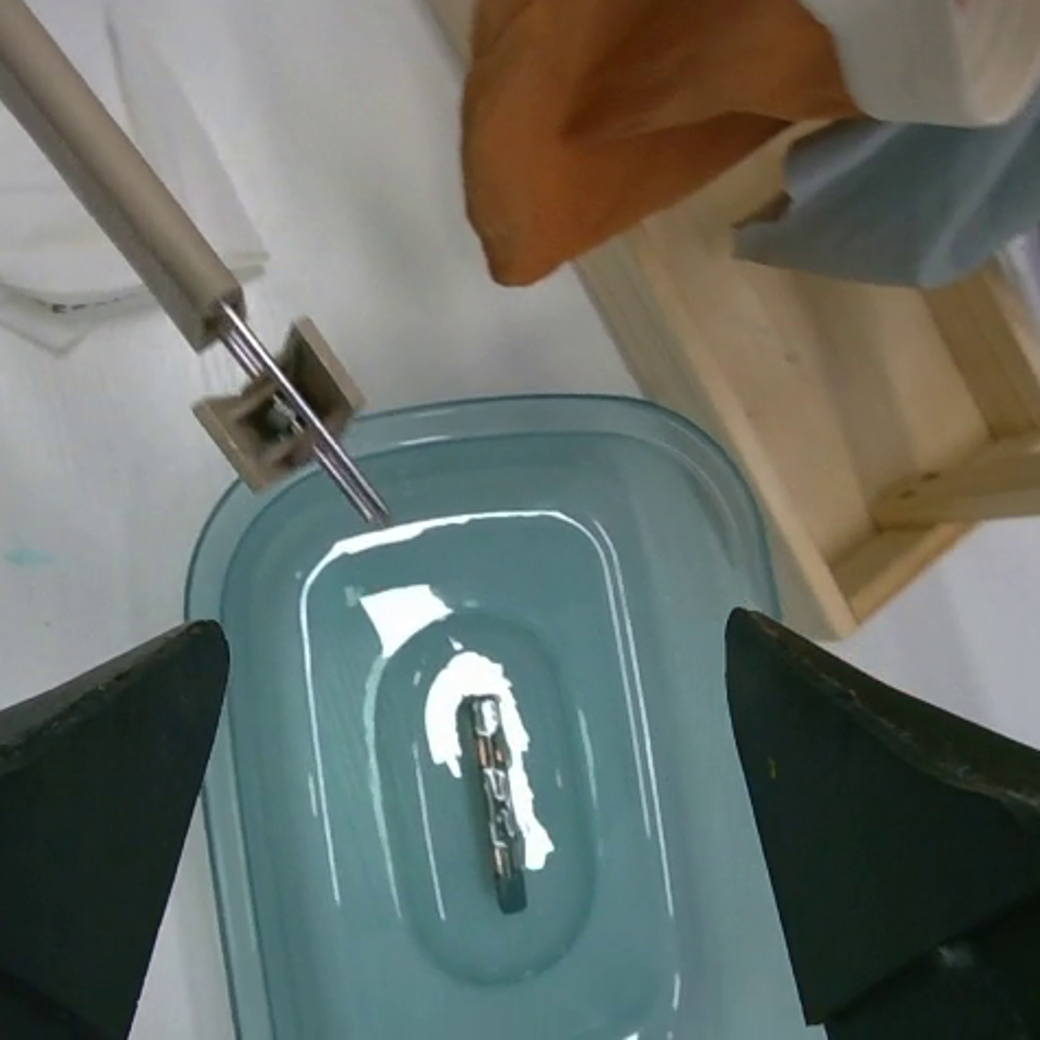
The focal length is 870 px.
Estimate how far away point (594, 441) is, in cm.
38.6
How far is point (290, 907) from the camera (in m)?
0.39
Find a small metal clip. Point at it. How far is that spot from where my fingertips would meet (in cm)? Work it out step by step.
Where the fingertips would meet: pixel (473, 632), depth ≈ 14.9 cm
Small metal clip: pixel (491, 804), depth ≈ 42.1 cm
Forward = object depth - fingertip depth = 42.1 - 14.9 = 27.2 cm
Right of the fingertips ≈ -0.1 cm
Down from the fingertips ≈ 11.9 cm
Straight-line distance = √(forward² + right² + down²) = √(27.2² + (-0.1)² + 11.9²) = 29.7 cm
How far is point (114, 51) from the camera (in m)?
0.40
